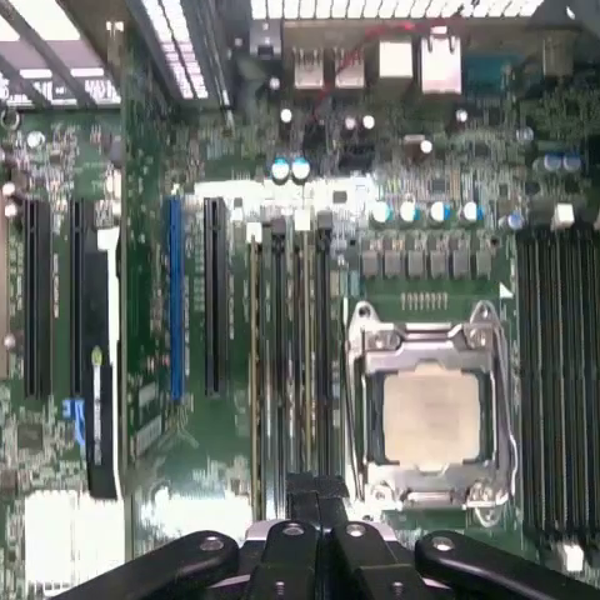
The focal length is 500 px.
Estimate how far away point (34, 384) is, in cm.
22.0
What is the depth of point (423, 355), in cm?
22.3
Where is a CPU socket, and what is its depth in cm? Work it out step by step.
Position in the image: (433, 443)
Endpoints: (431, 323), (431, 506)
Span in the image = 506 - 323 = 183 px
Actual span ≈ 8.3 cm
Depth = focal length * actual span / span in the image = 500 * 8.3 / 183 = 22.7 cm
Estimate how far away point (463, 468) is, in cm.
22.1
